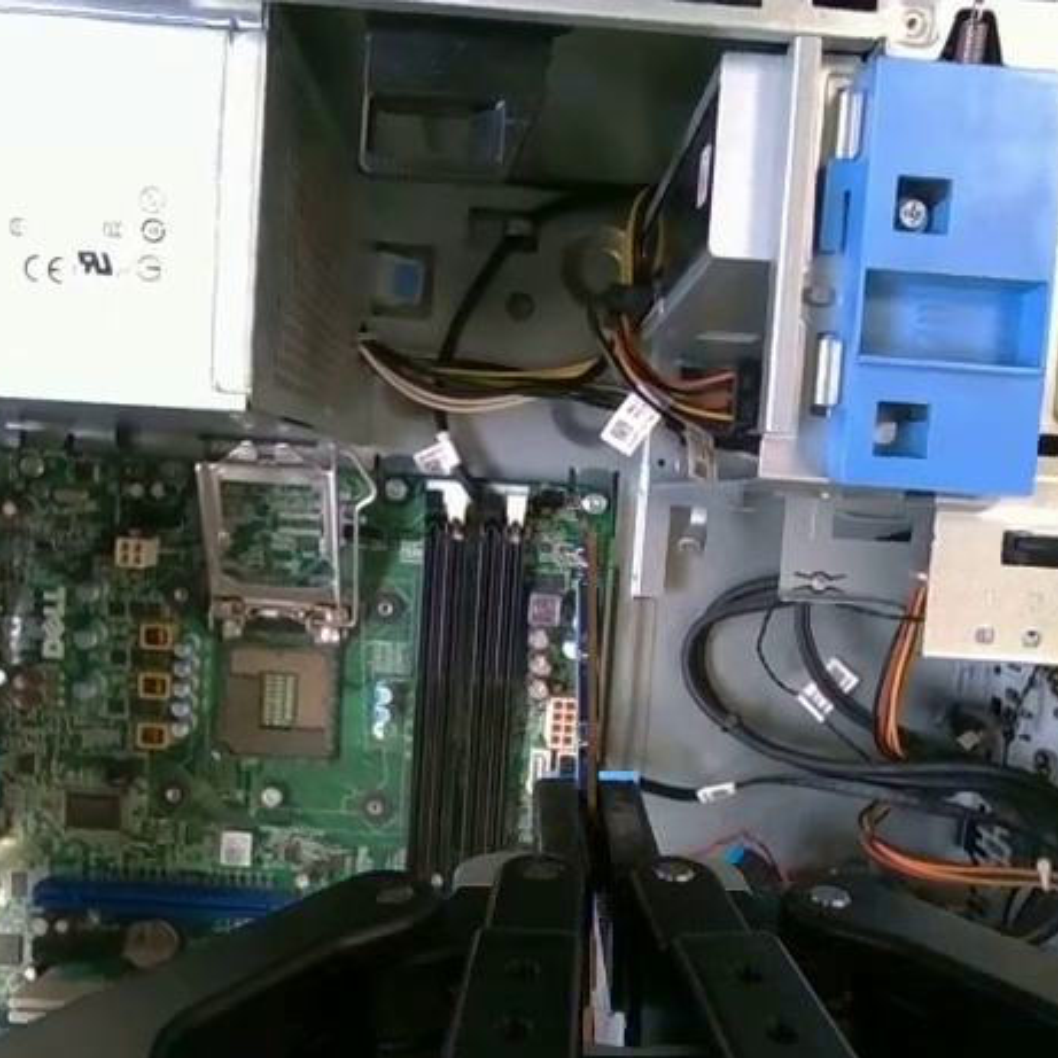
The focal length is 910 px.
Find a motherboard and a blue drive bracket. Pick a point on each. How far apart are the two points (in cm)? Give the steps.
Motherboard: at (244, 652), depth: about 33.2 cm
Blue drive bracket: at (939, 223), depth: about 17.8 cm
Offset in the image plane: about 21.0 cm
Depth offset = 33.2 - 17.8 = 15.4 cm
Straight-line distance = sqrt(offset in the image plane^2 + depth offset^2) = sqrt(21.0^2 + 15.4^2) = 26.0 cm
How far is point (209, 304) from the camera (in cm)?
18.4
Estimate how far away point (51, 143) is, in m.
0.182
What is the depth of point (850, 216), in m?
0.179
